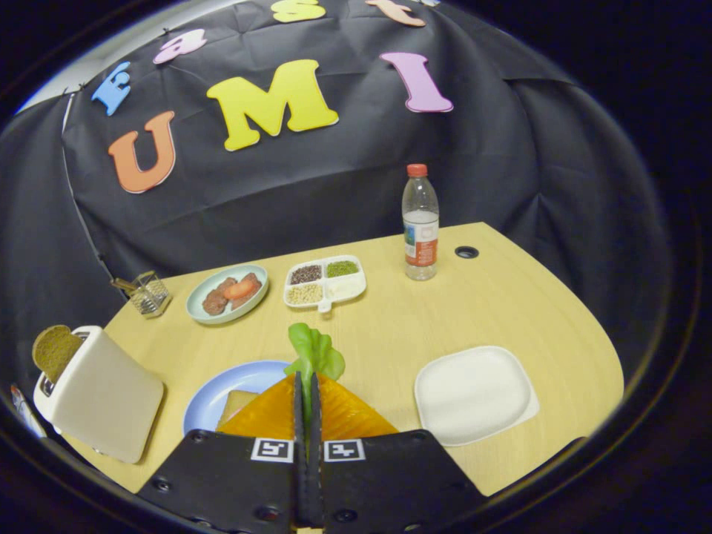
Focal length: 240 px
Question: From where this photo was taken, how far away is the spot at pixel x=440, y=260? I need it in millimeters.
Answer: 511

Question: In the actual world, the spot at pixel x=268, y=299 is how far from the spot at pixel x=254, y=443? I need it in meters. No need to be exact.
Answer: 0.45

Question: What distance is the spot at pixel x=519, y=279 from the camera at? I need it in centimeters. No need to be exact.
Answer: 39

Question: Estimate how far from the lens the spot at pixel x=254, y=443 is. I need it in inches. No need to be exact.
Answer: 2

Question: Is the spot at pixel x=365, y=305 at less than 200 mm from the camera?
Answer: no

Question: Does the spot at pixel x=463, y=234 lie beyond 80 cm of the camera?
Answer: no

